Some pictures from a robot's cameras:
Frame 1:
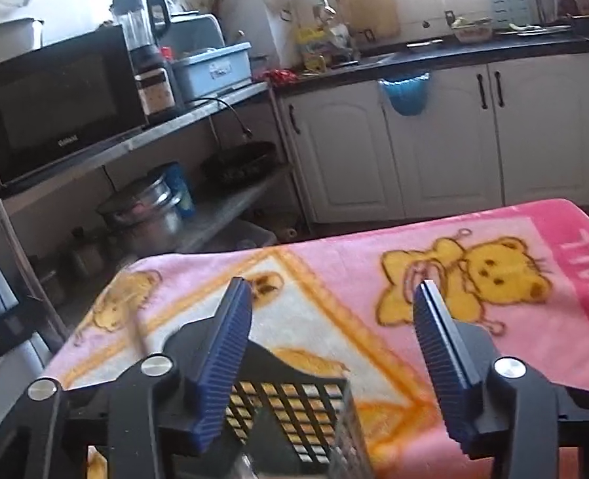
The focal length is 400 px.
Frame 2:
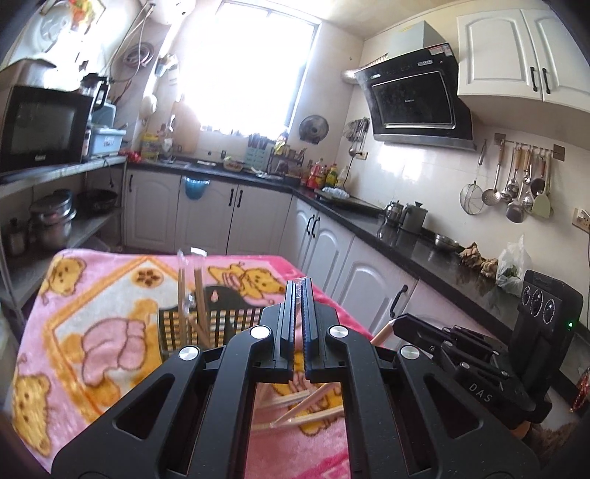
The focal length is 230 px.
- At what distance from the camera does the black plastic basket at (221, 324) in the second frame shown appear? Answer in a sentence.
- The depth is 13.0 inches.
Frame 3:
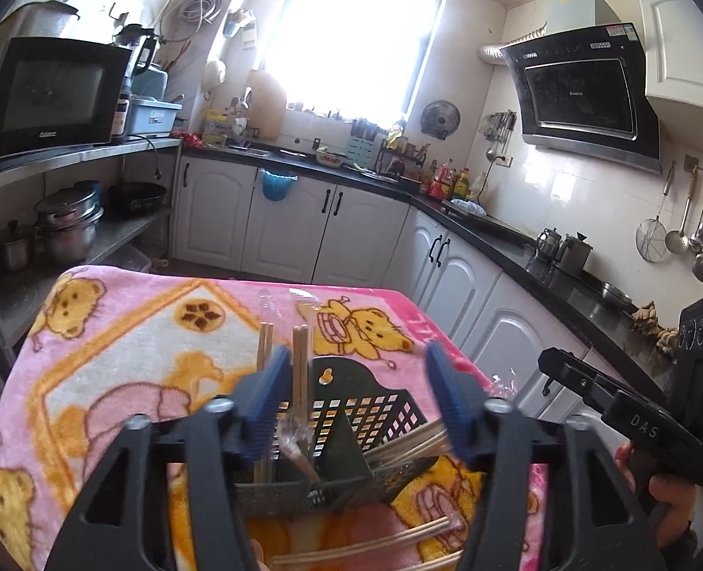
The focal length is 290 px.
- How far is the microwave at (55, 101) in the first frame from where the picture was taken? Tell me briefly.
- 29.0 inches from the camera.
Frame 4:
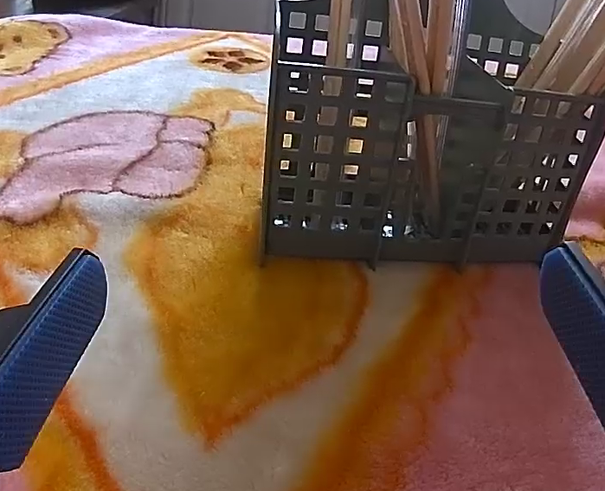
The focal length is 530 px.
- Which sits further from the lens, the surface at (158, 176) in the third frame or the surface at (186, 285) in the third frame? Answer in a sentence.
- The surface at (158, 176) in the third frame lies farther out.
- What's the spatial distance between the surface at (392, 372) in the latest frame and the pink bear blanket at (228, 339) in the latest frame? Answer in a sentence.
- That's roughly 2.8 inches.
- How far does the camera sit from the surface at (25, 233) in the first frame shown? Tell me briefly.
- About 40.6 inches.
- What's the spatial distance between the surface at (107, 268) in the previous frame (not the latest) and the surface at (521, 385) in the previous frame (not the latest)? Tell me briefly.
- Close to 39.5 inches.
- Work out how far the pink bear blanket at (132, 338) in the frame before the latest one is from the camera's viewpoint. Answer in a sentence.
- The depth is 13.4 inches.
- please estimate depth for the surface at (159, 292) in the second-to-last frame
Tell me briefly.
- 17.9 inches.
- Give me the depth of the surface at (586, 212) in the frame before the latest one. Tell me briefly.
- 38.3 inches, roughly.
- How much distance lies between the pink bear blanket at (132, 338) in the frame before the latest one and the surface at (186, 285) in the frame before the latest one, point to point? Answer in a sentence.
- My estimate is 7.1 inches.
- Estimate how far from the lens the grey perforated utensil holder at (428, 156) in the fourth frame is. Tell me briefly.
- Depth: 9.9 inches.
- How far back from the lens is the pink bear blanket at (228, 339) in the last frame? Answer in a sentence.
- It's about 9.1 inches away.
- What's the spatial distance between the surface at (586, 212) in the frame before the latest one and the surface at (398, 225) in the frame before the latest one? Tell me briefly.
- Best guess: 39.0 inches.
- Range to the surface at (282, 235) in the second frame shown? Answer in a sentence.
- I'd say 69.9 inches.
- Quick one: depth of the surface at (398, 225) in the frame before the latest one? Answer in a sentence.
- The surface at (398, 225) in the frame before the latest one sits about 61.4 inches away.
